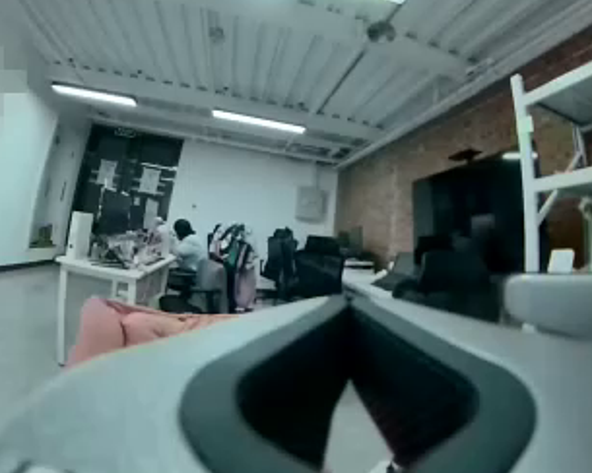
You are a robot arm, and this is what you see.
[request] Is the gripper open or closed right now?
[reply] The fingers seem to meet at their tips, so it looks closed.
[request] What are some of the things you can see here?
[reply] Desks, office chairs, a seated person, a large dark screen, white shelving, ceiling lights
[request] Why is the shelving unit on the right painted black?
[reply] It isn't black; it's white.
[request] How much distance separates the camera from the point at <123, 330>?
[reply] 0.87 m.
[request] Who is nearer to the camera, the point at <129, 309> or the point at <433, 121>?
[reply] The point at <129, 309>.
